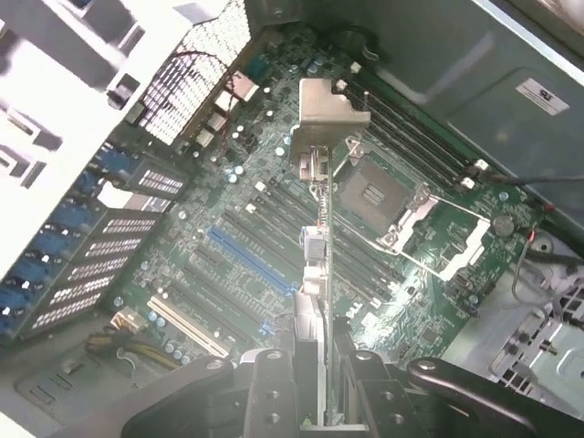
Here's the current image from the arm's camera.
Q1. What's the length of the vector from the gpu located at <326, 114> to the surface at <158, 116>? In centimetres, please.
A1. 16.9 cm

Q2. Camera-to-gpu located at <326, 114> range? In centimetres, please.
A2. 11.7 cm

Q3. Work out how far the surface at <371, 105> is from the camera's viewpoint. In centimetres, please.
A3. 33.0 cm

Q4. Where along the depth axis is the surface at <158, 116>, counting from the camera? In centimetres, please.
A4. 24.6 cm

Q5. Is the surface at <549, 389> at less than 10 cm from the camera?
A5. No

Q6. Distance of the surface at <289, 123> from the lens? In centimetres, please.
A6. 33.1 cm

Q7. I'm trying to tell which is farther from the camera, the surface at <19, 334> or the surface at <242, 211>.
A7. The surface at <242, 211>

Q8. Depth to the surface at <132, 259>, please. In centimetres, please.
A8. 33.1 cm

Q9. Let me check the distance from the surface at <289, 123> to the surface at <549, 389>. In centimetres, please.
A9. 29.1 cm

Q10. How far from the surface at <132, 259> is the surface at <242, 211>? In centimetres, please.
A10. 11.1 cm

